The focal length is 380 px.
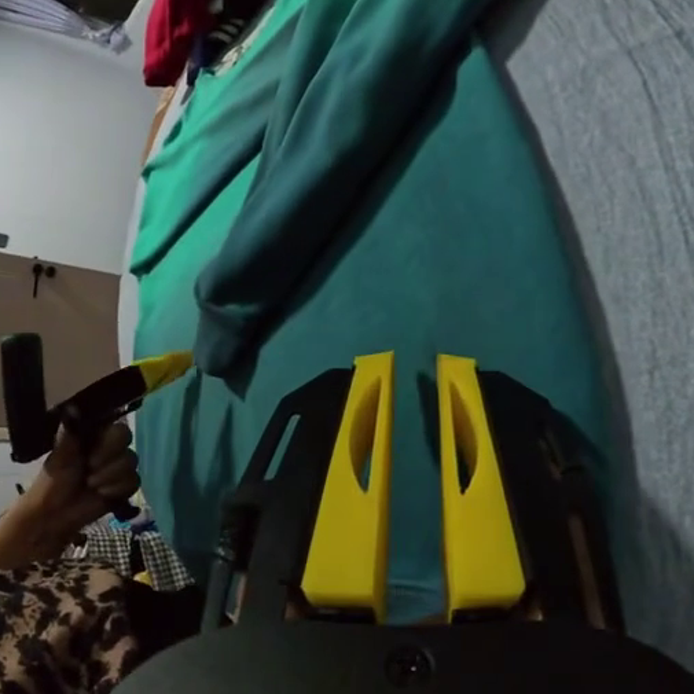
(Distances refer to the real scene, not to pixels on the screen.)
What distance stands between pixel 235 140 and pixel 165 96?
2.726m

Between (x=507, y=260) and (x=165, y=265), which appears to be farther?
(x=165, y=265)

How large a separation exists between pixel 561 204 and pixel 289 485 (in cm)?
15.2

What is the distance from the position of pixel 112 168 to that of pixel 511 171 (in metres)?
3.419

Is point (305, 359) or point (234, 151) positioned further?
point (234, 151)

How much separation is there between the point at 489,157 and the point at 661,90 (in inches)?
3.51

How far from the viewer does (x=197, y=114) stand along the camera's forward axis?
551mm

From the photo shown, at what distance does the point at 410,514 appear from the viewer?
16.6 centimetres

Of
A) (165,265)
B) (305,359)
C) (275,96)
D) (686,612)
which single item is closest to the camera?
(686,612)

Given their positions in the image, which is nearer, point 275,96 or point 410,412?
point 410,412

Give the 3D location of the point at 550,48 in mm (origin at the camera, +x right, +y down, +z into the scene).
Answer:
(100, -164, 151)

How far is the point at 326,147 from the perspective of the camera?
0.206 meters

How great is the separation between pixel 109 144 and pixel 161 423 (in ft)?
10.868

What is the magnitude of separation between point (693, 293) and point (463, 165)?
0.398 feet

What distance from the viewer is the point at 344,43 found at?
21.3 cm

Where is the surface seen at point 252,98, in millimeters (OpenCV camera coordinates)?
(-109, -260, 357)

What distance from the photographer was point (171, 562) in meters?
1.130

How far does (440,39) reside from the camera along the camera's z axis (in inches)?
6.87

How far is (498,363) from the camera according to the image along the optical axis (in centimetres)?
14.6

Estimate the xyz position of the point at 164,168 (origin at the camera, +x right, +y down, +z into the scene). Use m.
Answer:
(-0.317, -0.299, 0.584)

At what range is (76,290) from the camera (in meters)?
1.754

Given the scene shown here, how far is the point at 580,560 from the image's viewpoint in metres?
0.055

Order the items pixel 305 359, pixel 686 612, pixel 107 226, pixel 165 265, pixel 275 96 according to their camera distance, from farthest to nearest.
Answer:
pixel 107 226 > pixel 165 265 > pixel 275 96 > pixel 305 359 > pixel 686 612
